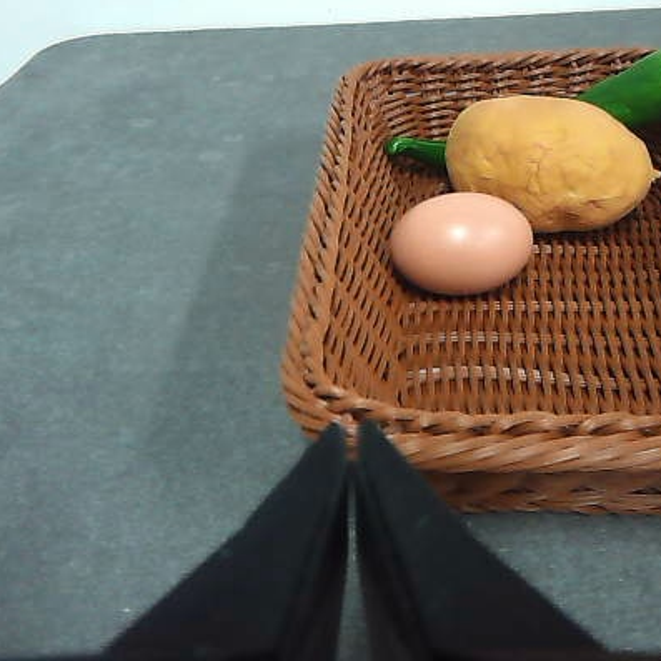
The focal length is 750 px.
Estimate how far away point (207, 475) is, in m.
0.267
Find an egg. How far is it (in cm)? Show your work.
Location: (460, 243)
Opposite edges: (390, 243), (531, 243)
Size in pixels = 531 - 390 = 141 px
Physical size ≈ 5.8 cm
Distance from the camera = focal length · physical size / size in pixels = 750 · 5.8 / 141 = 30.9 cm
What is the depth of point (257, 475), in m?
0.266
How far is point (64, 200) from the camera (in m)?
0.441
